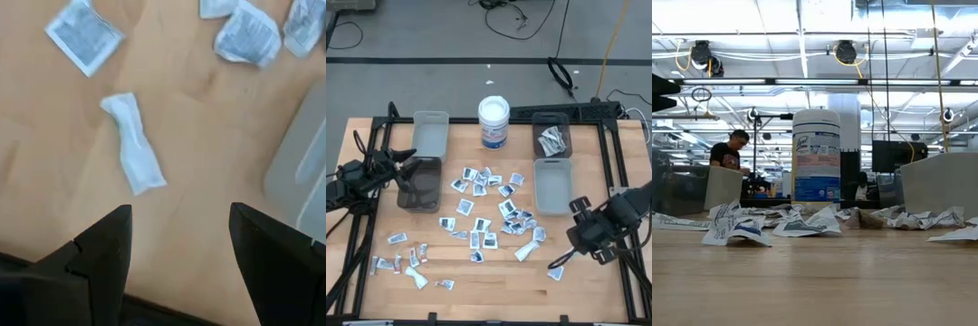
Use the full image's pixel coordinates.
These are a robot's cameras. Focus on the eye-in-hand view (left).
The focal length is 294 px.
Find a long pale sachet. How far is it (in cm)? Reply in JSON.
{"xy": [133, 155], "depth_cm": 25.5}
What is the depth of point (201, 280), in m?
0.30
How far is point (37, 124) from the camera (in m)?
0.25
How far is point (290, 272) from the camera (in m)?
0.07
